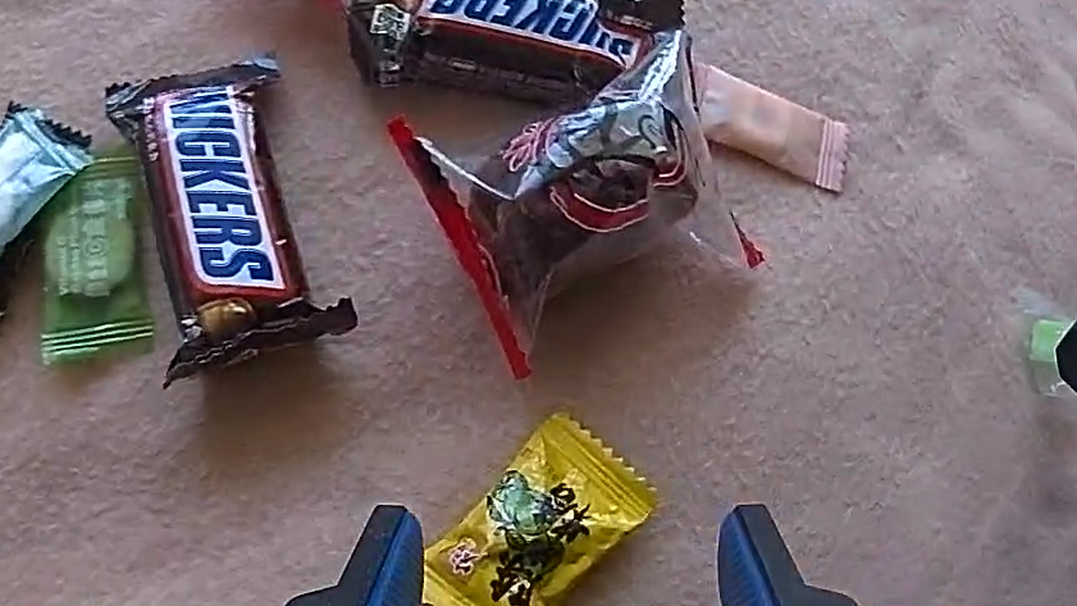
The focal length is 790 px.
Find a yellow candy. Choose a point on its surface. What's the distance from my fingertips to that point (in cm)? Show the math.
Where the fingertips would meet: pixel (570, 527), depth ≈ 13.1 cm
Yellow candy: pixel (569, 497), depth ≈ 14.7 cm
Ahead = object depth − fingertip depth = 14.7 − 13.1 = 1.6 cm
Right of the fingertips ≈ 0.0 cm
Down from the fingertips ≈ -0.2 cm
Straight-line distance = √(ahead² + right² + down²) = √(1.6² + 0.0² + (-0.2)²) = 1.6 cm
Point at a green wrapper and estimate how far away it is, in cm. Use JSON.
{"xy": [99, 311], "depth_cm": 14.1}
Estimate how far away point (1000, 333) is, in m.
0.19
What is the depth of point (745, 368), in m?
0.17
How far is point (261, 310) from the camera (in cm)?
13.5
